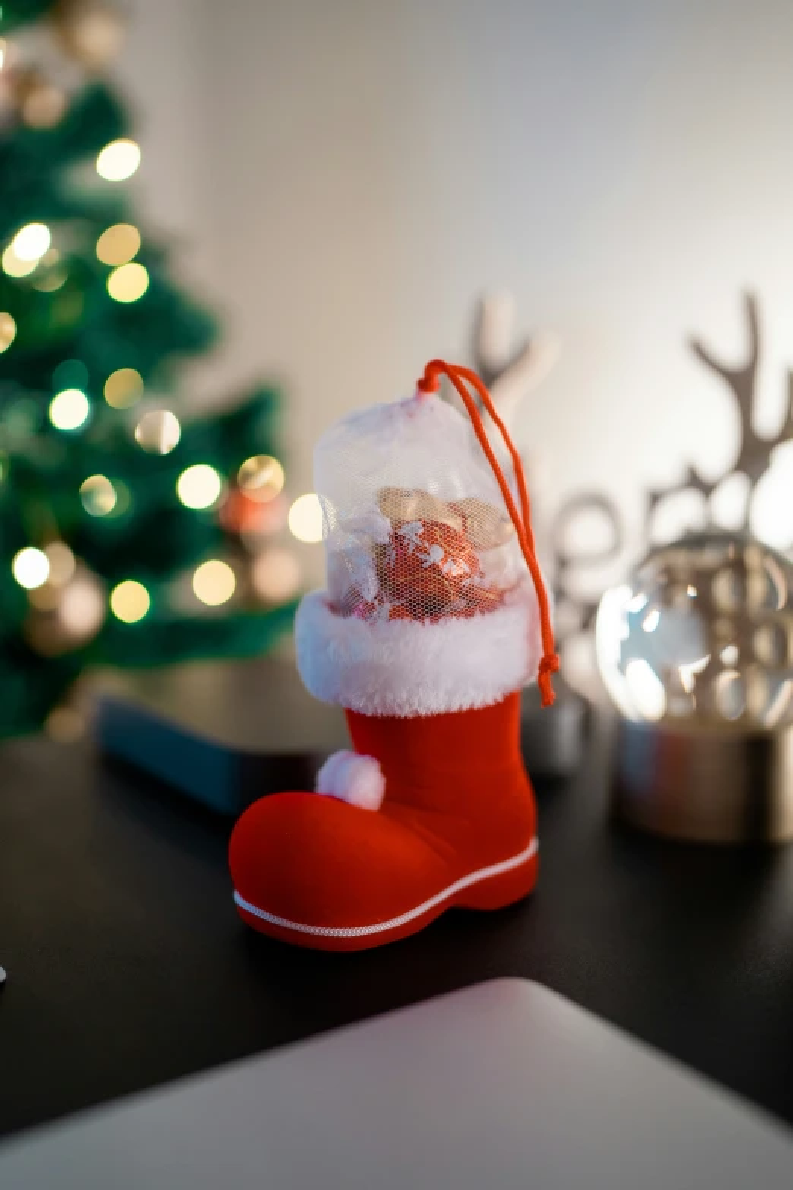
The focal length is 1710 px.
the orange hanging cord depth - 55.5 cm
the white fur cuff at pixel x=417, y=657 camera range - 52.9 cm
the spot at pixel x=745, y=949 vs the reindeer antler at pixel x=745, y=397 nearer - The spot at pixel x=745, y=949
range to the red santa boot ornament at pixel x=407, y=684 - 53.2 cm
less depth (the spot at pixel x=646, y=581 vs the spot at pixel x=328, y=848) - The spot at pixel x=328, y=848
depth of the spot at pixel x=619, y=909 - 56.2 cm
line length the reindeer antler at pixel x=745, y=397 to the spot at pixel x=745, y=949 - 25.0 cm
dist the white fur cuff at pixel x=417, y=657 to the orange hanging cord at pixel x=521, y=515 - 6.2 cm
